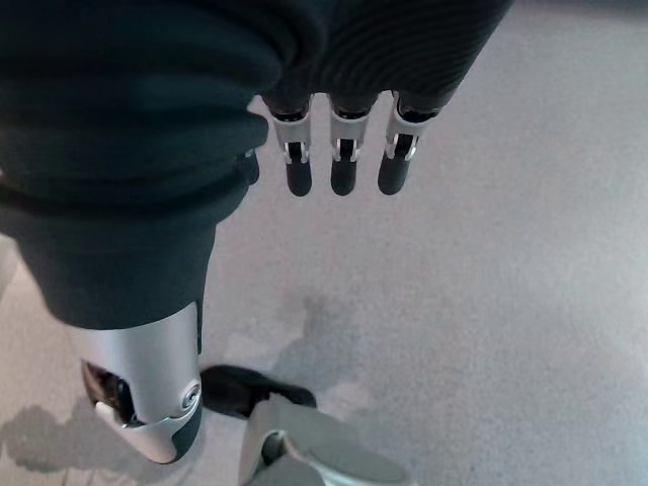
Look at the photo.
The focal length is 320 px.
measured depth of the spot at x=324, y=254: 0.570 meters
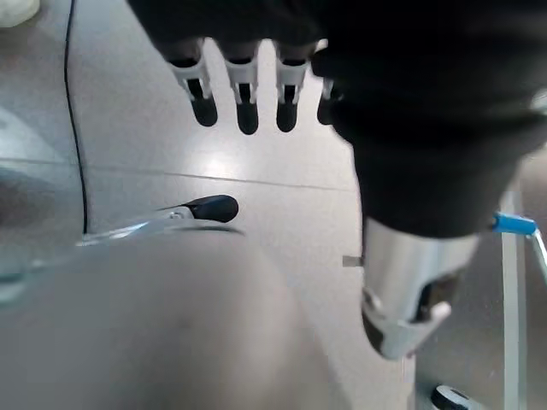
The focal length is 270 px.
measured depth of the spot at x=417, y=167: 0.065 meters
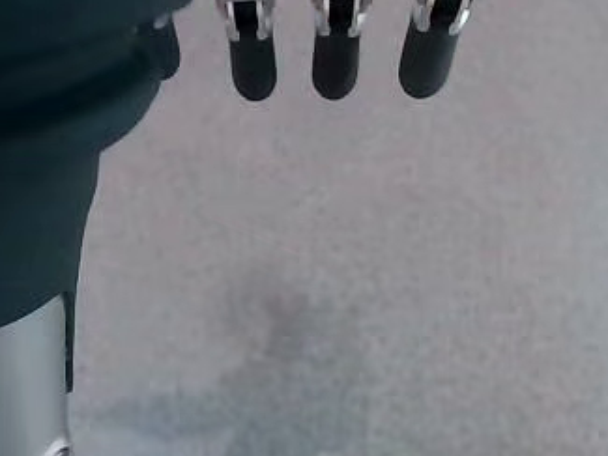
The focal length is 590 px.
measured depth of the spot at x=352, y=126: 0.596 meters
